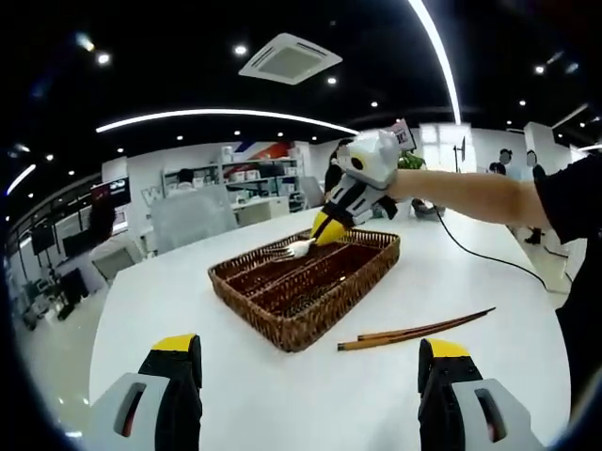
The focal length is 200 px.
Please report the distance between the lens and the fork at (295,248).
About 28.1cm.
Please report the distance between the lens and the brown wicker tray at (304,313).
About 20.2cm.
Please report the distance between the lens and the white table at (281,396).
About 14.2cm.
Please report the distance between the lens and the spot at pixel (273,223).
About 101.5cm.
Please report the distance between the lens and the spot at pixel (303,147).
About 523.9cm.
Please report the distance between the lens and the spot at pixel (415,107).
About 317.8cm.
